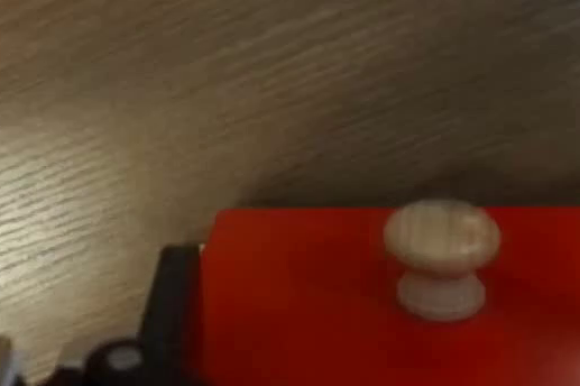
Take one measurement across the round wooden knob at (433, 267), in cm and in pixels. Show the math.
Real span ≈ 2.6 cm
Edges: (420, 317), (451, 201)
Span in pixels = sqrt((451 - 420)^2 + (317 - 201)^2) = 120 px
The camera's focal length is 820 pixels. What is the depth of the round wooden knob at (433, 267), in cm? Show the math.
Distance = focal length * real span / span in pixels = 820 * 2.6 / 120 = 17.8 cm
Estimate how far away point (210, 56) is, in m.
0.223
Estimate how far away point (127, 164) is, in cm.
24.2
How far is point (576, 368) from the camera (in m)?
0.152
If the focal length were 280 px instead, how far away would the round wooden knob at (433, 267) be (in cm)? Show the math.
Distance = focal length * real span / span in pixels = 280 * 2.6 / 120 = 6.1 cm
